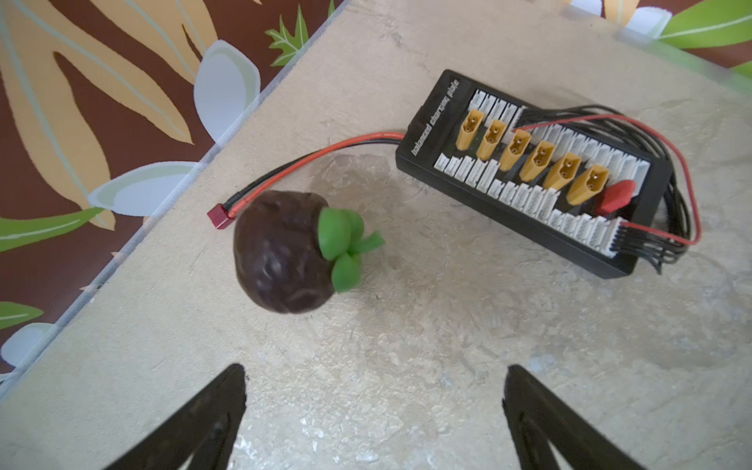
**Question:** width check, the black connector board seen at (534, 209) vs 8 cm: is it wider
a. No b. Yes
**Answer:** a

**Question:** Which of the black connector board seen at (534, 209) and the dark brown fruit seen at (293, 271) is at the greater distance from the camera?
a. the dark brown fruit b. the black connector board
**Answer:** b

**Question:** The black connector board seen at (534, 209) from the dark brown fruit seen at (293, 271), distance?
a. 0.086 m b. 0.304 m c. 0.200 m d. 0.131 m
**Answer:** d

